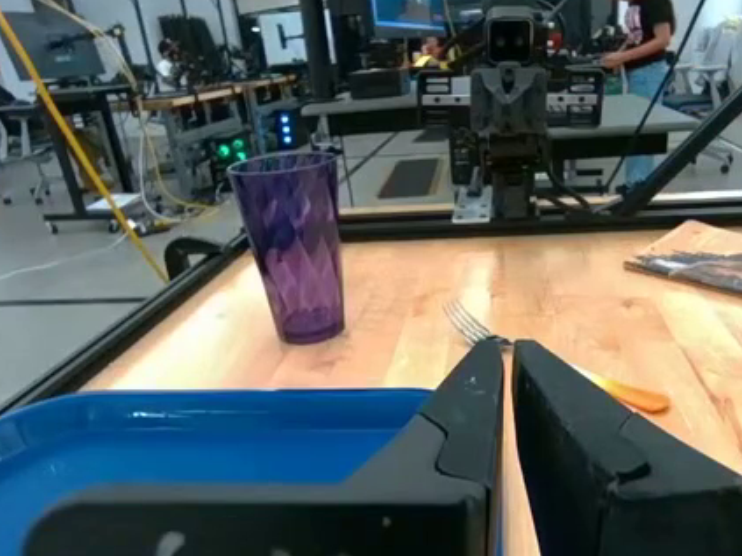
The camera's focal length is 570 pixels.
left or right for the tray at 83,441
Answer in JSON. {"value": "left"}
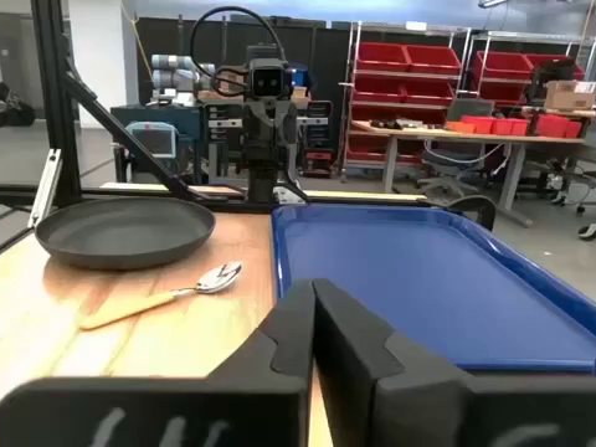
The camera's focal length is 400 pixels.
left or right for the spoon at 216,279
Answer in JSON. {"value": "left"}
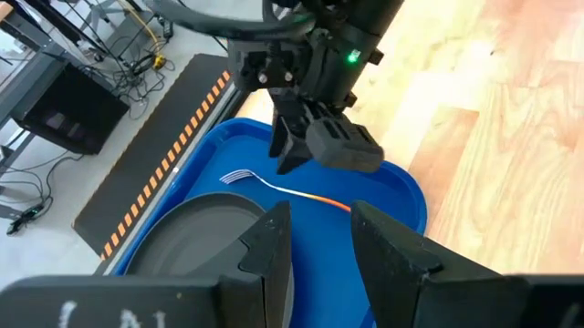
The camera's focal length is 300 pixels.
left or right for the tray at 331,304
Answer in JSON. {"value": "right"}
